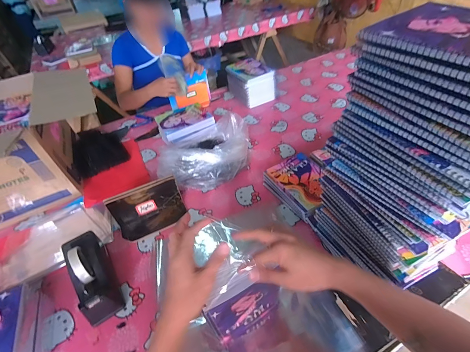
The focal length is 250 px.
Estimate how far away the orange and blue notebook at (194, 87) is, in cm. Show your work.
Opposite edges: (168, 98), (209, 90)
Physical span ≈ 19.6 cm
Apparent span = √((209 - 168)² + (98 - 90)²) = 42 px
Depth = focal length × physical span / apparent span = 250 × 19.6 / 42 = 116.7 cm
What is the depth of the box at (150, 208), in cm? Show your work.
Opposite edges: (115, 221), (181, 195)
Physical span ≈ 20.3 cm
Apparent span = √((181 - 115)² + (221 - 195)²) = 71 px
Depth = focal length × physical span / apparent span = 250 × 20.3 / 71 = 71.5 cm
